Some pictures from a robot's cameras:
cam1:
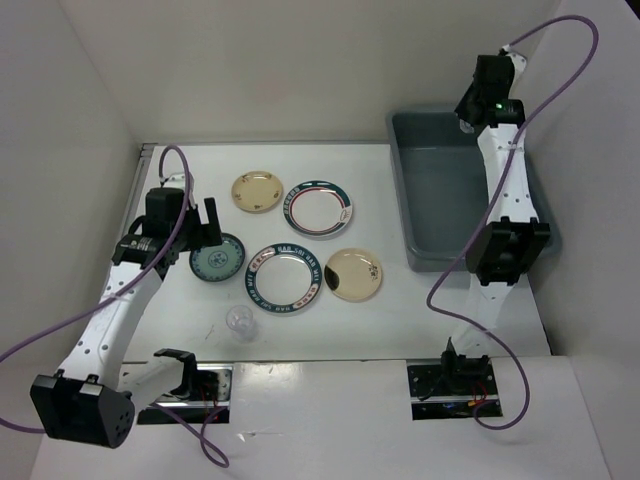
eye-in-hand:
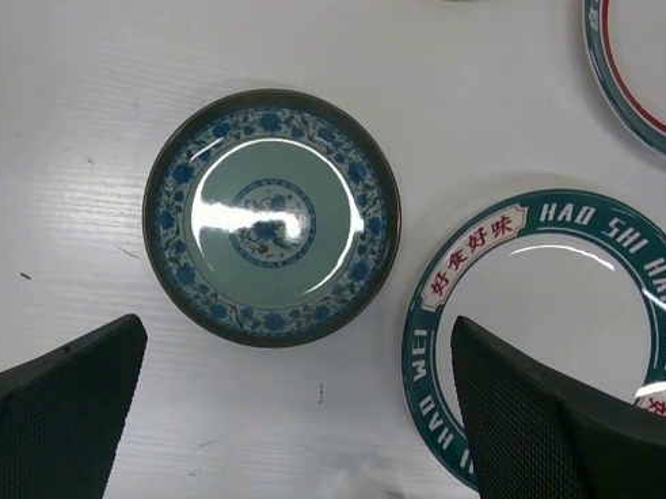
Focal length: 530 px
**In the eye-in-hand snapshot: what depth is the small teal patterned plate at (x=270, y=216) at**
0.322 metres

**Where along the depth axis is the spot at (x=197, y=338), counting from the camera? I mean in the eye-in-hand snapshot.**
0.321 metres

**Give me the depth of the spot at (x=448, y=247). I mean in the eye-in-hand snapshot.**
0.317 metres

